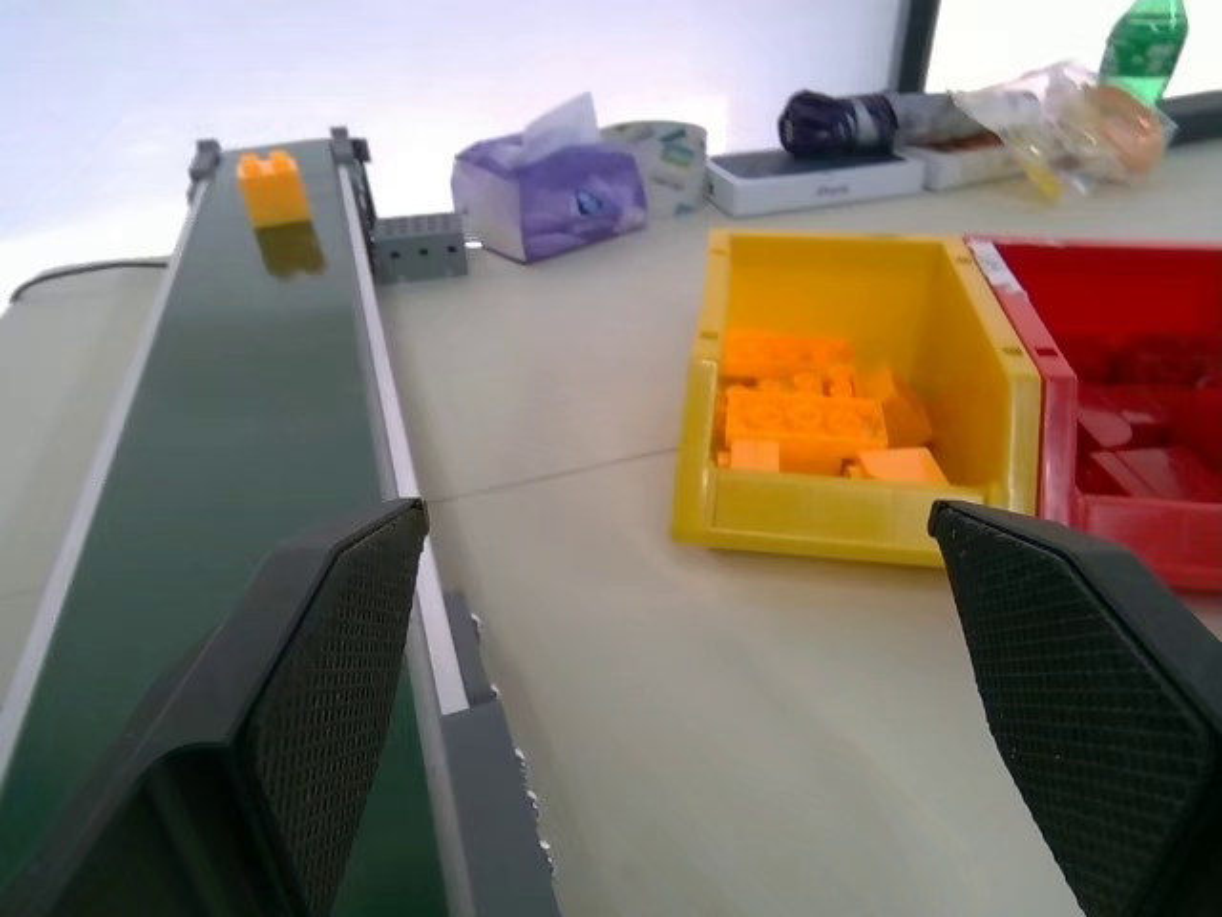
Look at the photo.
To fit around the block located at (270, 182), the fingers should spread 3.3 cm.
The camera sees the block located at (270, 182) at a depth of 42.1 cm.
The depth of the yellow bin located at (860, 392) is 33.8 cm.
